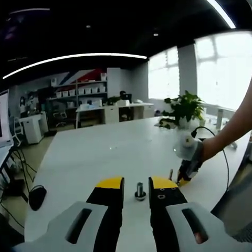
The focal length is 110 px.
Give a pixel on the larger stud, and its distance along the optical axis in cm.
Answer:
(139,191), 29.3 cm

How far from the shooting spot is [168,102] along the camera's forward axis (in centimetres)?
99.9

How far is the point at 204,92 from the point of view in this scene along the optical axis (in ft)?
6.963

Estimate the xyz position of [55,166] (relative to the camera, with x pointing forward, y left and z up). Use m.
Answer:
(0.471, 0.377, -0.209)

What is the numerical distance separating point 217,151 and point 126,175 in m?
0.354

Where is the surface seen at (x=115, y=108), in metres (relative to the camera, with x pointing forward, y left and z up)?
(3.162, 0.311, 0.489)

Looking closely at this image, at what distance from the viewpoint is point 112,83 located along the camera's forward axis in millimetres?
5537

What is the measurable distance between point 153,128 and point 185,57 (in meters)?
2.744

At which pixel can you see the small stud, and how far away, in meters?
(171, 175), 0.357 meters

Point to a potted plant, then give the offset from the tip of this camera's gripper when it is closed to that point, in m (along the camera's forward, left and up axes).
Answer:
(185, 107), offset (0.789, -0.534, 0.224)

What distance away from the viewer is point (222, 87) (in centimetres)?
164.6

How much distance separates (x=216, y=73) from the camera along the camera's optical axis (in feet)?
5.549

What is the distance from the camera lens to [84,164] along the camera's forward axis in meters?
0.508

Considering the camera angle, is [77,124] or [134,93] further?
[134,93]

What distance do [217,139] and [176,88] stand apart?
11.022 ft

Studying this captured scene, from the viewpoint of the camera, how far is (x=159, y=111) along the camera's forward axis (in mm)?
3862

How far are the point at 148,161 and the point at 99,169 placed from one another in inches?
9.27

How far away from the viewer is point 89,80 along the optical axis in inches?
201.19

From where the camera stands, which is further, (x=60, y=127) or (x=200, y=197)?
(x=60, y=127)

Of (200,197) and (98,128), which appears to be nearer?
(200,197)
